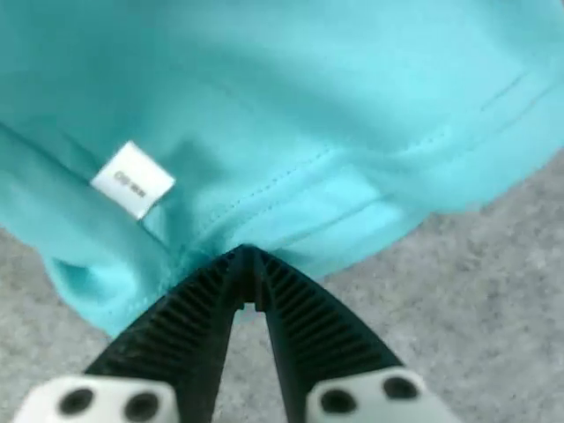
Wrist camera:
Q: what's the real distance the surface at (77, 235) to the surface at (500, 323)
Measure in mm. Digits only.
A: 158
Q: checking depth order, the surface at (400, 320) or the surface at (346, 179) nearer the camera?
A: surface at (346, 179)
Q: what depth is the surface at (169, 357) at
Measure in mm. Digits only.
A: 87
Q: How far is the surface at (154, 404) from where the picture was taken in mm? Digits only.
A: 73
